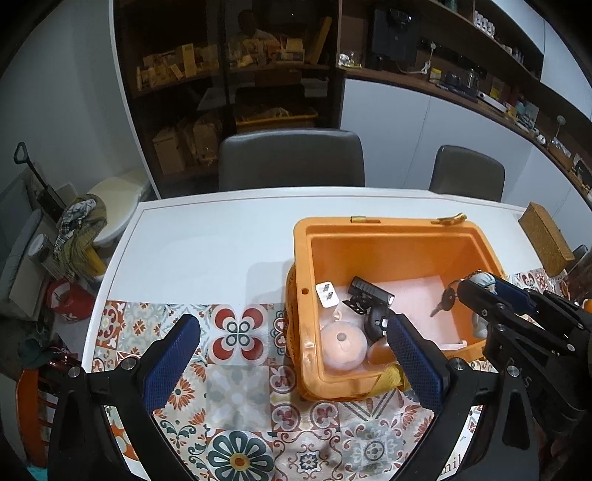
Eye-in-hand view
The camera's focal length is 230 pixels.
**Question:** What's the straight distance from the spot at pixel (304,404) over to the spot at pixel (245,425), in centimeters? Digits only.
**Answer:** 8.8

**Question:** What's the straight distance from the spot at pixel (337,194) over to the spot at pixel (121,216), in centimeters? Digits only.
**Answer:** 98.0

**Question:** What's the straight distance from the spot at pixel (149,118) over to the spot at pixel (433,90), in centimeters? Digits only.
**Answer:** 125.2

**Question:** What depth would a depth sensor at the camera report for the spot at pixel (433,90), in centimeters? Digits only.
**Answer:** 64.0

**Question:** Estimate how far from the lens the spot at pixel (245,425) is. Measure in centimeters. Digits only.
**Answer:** 23.7

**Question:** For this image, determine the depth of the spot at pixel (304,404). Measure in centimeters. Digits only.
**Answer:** 26.0

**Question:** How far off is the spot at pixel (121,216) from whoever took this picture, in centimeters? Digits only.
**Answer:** 85.3

